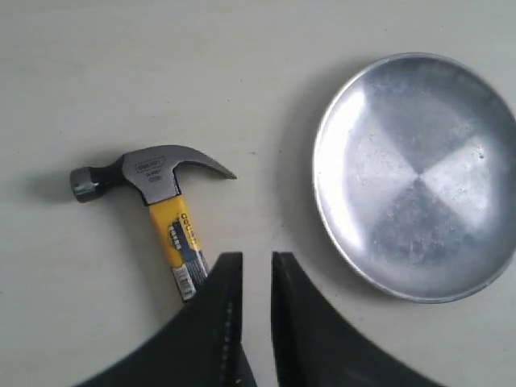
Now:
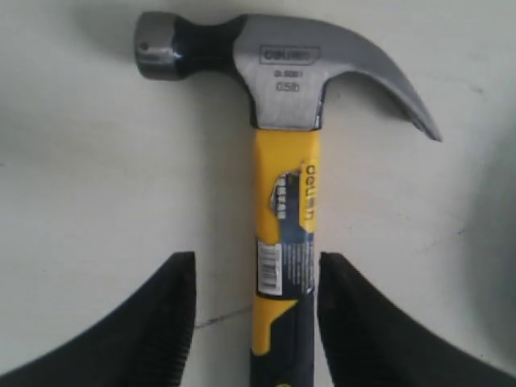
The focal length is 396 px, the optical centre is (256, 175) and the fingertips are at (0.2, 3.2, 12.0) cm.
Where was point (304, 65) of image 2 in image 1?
[159, 166]
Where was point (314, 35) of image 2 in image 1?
[158, 152]
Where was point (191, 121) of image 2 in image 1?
[112, 220]
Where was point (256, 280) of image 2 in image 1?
[180, 293]
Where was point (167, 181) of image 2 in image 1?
[108, 261]
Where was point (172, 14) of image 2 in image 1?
[85, 167]
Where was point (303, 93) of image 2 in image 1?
[164, 179]
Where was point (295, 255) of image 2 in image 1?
[195, 267]
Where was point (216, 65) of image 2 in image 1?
[116, 183]
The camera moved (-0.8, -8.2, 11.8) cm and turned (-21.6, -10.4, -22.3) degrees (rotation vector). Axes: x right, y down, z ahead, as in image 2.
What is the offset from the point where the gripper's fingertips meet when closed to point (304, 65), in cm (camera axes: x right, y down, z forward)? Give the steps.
Match in image 1: (159, 166)
Lens distortion: small
Corrected for the turn = (159, 166) rotated by (21.6, 10.4, 22.3) degrees = (268, -12)
Disparity in y = -12 - 65 = -77 px
Pixels from centre = -12 - 175 = -187 px
Depth = (focal length * move down - pixels from centre * move ahead) / disparity = (396 * (-8.2) - (-187) * 11.8) / (-77) = (-3247.2 - (-2206.6)) / (-77) = -1040.6 / (-77) = 13.5 cm
Right of the camera = (x - centre x) * depth / focal length = (304 - 256) * 13.5 / 396 = 1.6 cm
Down from the camera = (y - centre y) * depth / focal length = (65 - 175) * 13.5 / 396 = -3.8 cm
Offset = (right, down, depth) - fingertips = (1.6, -3.8, 13.5) - (0.2, 3.2, 12.0) = (1.4, -7.0, 1.5) cm
Would closing now pinch that exact spot? no
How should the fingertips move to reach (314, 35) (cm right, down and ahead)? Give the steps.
Match in image 1: (158, 152)
Lens distortion: small
Corrected for the turn = (158, 152) rotated by (21.6, 10.4, 22.3) degrees = (272, -29)
Disparity in y = -29 - 35 = -64 px
Pixels from centre = -29 - 175 = -204 px
Depth = (focal length * move down - pixels from centre * move ahead) / disparity = (396 * (-8.2) - (-204) * 11.8) / (-64) = (-3247.2 - (-2407.2)) / (-64) = -840 / (-64) = 13.1 cm
Right of the camera = (x - centre x) * depth / focal length = (314 - 256) * 13.1 / 396 = 1.9 cm
Down from the camera = (y - centre y) * depth / focal length = (35 - 175) * 13.1 / 396 = -4.6 cm
Offset = (right, down, depth) - fingertips = (1.9, -4.6, 13.1) - (0.2, 3.2, 12.0) = (1.7, -7.8, 1.1) cm
Would closing now pinch that exact spot? no
